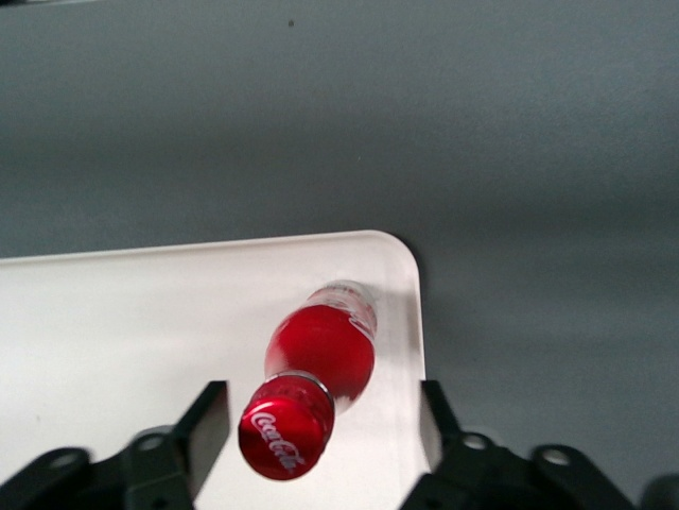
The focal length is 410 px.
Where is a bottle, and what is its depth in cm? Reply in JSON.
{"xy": [319, 360], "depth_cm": 16.8}
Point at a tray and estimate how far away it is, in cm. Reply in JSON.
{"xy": [114, 337], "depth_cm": 30.7}
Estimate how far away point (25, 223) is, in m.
0.308
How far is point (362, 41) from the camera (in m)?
0.289
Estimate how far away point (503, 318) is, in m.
0.291
